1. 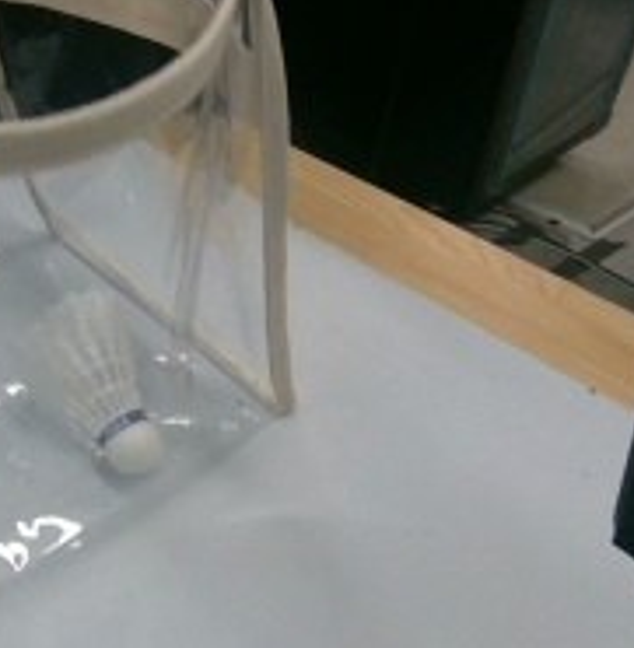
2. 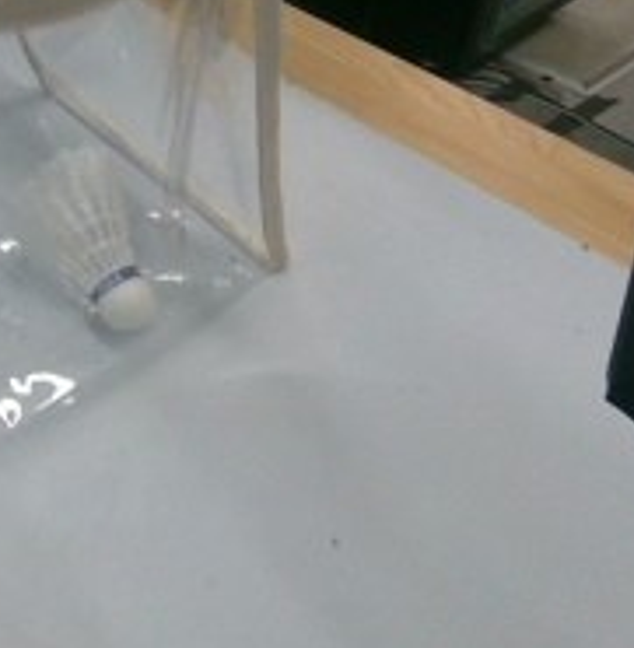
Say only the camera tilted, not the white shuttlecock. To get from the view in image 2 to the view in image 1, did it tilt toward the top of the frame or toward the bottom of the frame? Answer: toward the top of the frame
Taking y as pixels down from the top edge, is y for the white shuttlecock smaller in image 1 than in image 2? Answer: no
